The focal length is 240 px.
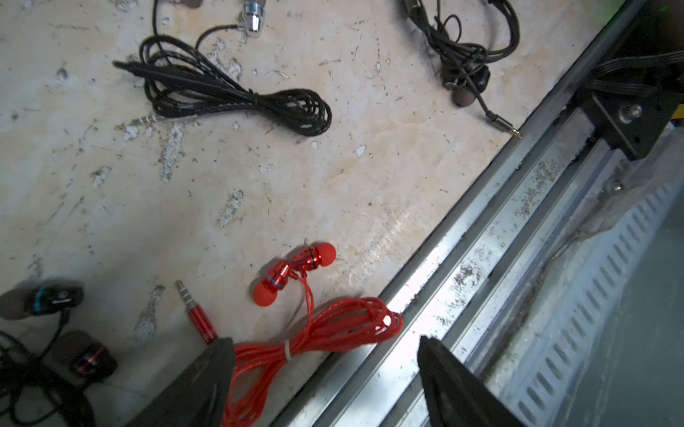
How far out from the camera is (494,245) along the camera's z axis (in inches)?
6.26

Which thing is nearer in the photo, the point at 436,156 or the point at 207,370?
the point at 207,370

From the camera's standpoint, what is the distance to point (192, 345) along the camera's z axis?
4.54 inches

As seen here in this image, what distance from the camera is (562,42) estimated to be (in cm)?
19.0

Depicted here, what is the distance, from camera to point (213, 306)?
119 mm

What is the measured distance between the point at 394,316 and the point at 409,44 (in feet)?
0.53

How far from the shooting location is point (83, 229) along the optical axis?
111 mm

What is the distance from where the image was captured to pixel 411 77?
0.516 feet

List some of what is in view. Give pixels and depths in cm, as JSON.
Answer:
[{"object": "worktop", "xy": [259, 178], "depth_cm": 13.0}, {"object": "black earphone coil", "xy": [229, 95], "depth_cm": 11.9}, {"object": "wired earphones", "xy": [347, 324], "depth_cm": 12.5}]

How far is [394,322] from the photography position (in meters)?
0.13

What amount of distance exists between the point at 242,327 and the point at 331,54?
0.506ft

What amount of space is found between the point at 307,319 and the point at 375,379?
49 millimetres

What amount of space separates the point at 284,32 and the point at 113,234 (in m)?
0.14

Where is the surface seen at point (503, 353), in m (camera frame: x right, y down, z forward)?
(0.108, 0.081, 0.149)

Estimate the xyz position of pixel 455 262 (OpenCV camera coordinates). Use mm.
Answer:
(79, 29, 151)

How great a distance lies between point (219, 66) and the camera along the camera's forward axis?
13.2 centimetres

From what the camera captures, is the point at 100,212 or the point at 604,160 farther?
the point at 604,160

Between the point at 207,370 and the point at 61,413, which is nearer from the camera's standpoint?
the point at 207,370
